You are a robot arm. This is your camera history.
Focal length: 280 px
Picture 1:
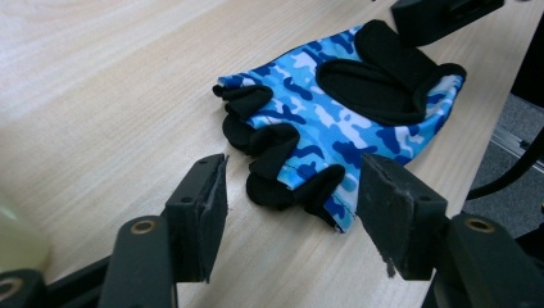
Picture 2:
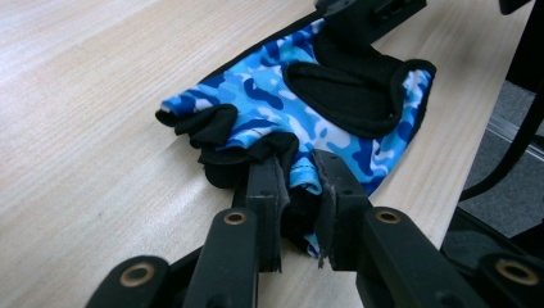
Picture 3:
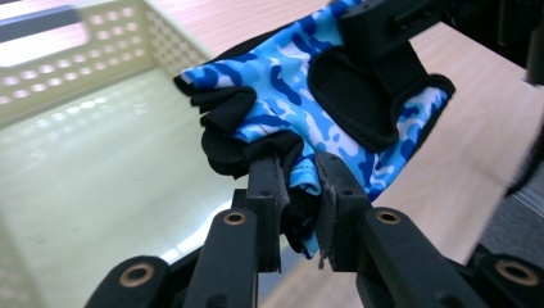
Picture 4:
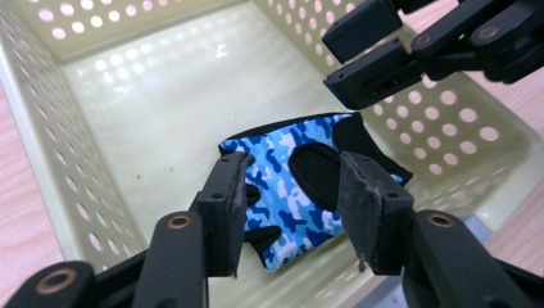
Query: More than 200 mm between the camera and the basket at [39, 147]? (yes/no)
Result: No.
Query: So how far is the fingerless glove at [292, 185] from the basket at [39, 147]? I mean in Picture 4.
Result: 130 mm.
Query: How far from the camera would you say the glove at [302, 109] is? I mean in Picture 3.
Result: 118 mm.
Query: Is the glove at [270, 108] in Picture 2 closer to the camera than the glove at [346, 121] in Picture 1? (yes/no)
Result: Yes.
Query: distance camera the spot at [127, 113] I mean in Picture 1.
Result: 137 mm.
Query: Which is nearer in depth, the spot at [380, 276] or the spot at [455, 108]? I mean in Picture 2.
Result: The spot at [380, 276].
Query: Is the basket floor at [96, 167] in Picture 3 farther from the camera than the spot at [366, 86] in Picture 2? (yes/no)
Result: Yes.
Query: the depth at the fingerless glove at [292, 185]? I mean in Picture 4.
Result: 179 mm.
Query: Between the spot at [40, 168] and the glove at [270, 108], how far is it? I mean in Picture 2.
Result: 92 mm.
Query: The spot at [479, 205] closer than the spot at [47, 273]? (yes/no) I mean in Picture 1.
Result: No.
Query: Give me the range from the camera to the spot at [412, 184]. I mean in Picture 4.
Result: 211 mm.
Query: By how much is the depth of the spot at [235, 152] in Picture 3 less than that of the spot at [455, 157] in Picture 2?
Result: 54 mm.
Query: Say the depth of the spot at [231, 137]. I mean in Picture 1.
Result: 128 mm.
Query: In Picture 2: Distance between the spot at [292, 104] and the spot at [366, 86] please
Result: 34 mm.
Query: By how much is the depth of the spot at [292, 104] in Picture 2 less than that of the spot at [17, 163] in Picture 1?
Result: 22 mm.
